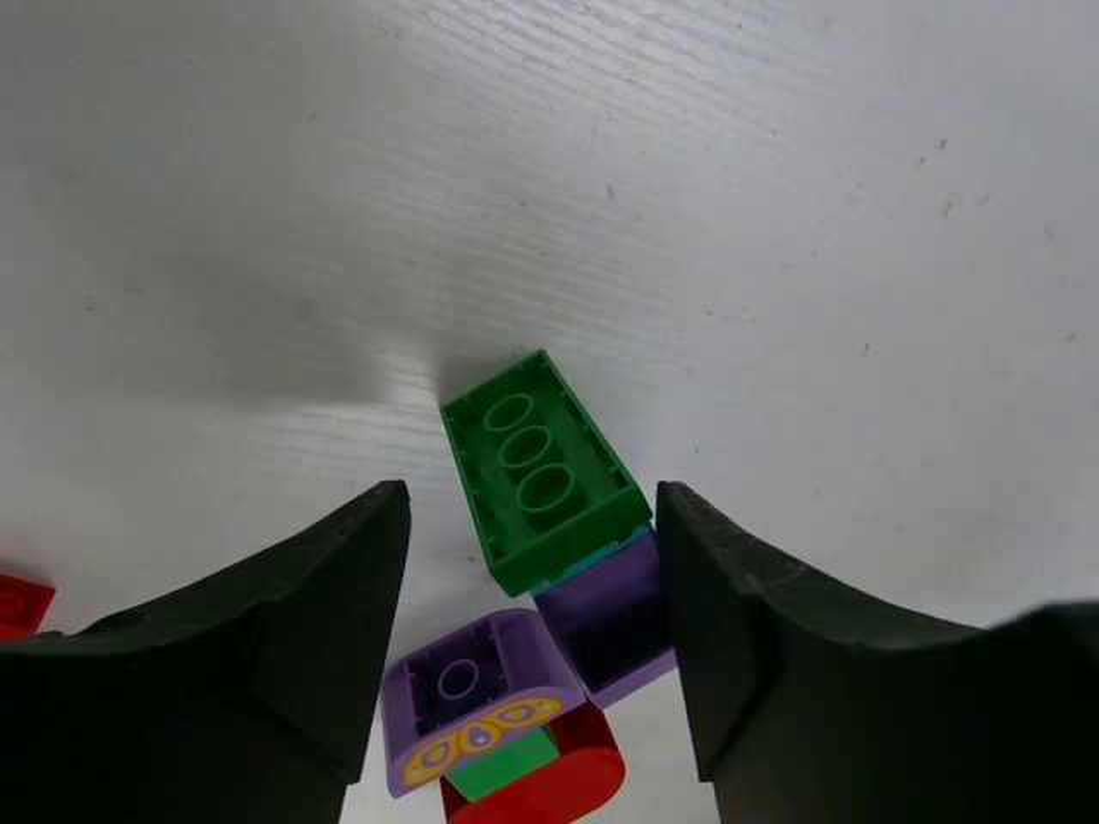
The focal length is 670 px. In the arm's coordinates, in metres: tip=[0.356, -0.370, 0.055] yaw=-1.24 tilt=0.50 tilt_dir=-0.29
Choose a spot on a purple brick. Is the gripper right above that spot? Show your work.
Purple brick: at (605, 620)
Going straight down, the gripper lands at: (528, 494)
Offset right in the picture ≈ 0.013 m
Offset up in the picture ≈ -0.027 m
Picture right, in the arm's axes = (cos(yaw), sin(yaw)) = (cos(-1.24), sin(-1.24)) = (0.325, -0.946)
Picture up, in the arm's axes = (-sin(yaw), cos(yaw)) = (0.946, 0.325)
Move = offset right × picture right + offset up × picture up = 0.013 × (0.325, -0.946) + (-0.027) × (0.946, 0.325) = (-0.021, -0.021) m
Goal = tip + move = (0.356, -0.370) + (-0.021, -0.021) = (0.335, -0.391) m
Distance to move = √((-0.021)² + (-0.021)²) = 0.030 m
Lined up (within 0.02 m)? 0.030 ≥ 0.02, so no
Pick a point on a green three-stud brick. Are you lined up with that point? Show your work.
Green three-stud brick: at (541, 469)
Going straight down, the gripper lands at: (528, 494)
Offset right in the picture ≈ 0.001 m
Offset up in the picture ≈ 0.010 m
Picture right, in the arm's axes = (cos(yaw), sin(yaw)) = (cos(-1.24), sin(-1.24)) = (0.325, -0.946)
Picture up, in the arm's axes = (-sin(yaw), cos(yaw)) = (0.946, 0.325)
Move = offset right × picture right + offset up × picture up = 0.001 × (0.325, -0.946) + 0.010 × (0.946, 0.325) = (0.010, 0.002) m
Goal = tip + move = (0.356, -0.370) + (0.010, 0.002) = (0.366, -0.368) m
Distance to move = √(0.010² + 0.002²) = 0.010 m
Lined up (within 0.02 m)? 0.010 < 0.02, so yes
